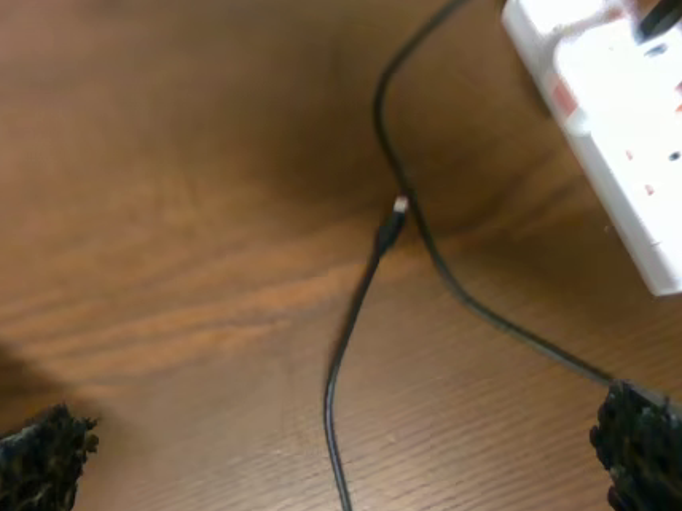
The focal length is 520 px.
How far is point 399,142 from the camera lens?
1.078 ft

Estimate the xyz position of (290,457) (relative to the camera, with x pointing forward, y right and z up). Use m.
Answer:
(0.289, -0.028, -0.114)

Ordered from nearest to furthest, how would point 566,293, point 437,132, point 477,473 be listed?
point 477,473
point 566,293
point 437,132

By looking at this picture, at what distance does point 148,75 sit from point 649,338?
1.153ft

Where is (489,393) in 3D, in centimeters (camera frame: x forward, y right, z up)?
(29.4, 8.4, -7.8)

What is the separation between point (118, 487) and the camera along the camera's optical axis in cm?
28.7

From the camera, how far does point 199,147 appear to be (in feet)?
1.085

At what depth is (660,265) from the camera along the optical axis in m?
0.289

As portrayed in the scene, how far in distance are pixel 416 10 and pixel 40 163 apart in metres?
0.270

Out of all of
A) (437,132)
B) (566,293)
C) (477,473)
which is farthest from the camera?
(437,132)

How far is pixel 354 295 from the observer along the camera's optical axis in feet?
1.010

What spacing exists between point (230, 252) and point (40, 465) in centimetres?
23.9

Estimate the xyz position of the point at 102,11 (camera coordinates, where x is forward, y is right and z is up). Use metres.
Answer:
(0.354, -0.167, 0.171)

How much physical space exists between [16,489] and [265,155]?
27.3 centimetres

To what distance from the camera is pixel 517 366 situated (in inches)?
11.71

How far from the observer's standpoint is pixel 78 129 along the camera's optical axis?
335 mm

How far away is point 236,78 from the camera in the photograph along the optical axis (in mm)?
341

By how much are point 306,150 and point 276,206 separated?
0.041 metres

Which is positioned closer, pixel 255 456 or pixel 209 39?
pixel 255 456

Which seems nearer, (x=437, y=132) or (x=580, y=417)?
(x=580, y=417)

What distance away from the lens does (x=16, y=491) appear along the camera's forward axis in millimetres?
74

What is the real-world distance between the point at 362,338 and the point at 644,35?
0.220 m
